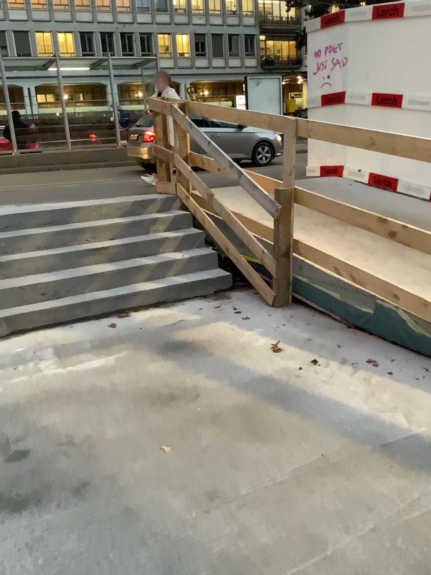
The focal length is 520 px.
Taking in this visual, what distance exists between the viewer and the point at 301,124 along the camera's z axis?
384 cm

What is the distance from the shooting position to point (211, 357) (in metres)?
3.58

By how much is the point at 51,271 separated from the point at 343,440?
3174mm

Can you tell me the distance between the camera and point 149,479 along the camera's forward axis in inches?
89.5

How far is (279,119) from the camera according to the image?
409cm

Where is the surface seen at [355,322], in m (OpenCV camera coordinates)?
(1.04, 0.26, 3.85)

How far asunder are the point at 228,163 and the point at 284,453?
9.61 feet

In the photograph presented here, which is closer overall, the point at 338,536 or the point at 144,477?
the point at 338,536

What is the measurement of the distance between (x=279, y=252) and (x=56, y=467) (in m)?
2.52

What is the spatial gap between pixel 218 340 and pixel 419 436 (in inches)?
68.5

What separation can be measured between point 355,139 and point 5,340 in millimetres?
3011

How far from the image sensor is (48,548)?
1920 millimetres

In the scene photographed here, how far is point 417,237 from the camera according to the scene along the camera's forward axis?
316 centimetres

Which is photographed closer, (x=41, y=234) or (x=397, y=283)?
(x=397, y=283)

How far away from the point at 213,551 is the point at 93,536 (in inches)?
18.3

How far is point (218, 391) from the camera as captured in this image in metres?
3.06

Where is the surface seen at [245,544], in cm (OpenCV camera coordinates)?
(11, 91, 187)

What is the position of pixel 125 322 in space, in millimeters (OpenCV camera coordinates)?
(-752, 296, 4340)

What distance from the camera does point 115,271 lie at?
484 cm

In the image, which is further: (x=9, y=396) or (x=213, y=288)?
(x=213, y=288)

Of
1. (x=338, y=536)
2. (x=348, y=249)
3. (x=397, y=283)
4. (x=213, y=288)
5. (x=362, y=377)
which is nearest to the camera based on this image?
(x=338, y=536)

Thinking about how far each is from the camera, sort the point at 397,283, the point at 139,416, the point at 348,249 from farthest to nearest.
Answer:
the point at 348,249
the point at 397,283
the point at 139,416

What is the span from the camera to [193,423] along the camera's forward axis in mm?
2711
